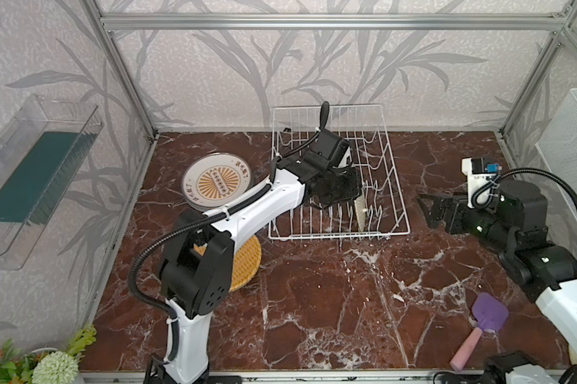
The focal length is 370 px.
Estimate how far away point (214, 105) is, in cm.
120.9
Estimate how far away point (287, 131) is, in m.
1.258
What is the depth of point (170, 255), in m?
0.523
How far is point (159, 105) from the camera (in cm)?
119.6
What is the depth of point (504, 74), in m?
1.122
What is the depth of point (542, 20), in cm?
96.4
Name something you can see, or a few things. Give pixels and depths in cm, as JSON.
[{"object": "purple pink spatula", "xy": [491, 313], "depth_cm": 85.6}]
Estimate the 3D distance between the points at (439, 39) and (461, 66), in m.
0.126
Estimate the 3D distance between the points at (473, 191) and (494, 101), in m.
0.666
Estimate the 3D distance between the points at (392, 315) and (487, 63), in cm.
75.8
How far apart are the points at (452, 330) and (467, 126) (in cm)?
70.1
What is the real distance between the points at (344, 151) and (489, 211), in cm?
28.4
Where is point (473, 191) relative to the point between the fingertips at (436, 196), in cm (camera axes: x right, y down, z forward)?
3.1, -1.8, -11.0
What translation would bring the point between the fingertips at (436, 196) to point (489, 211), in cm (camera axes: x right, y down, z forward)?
5.6, 1.6, -11.8
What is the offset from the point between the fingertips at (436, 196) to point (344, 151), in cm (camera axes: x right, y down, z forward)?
-19.4, -9.2, -3.5
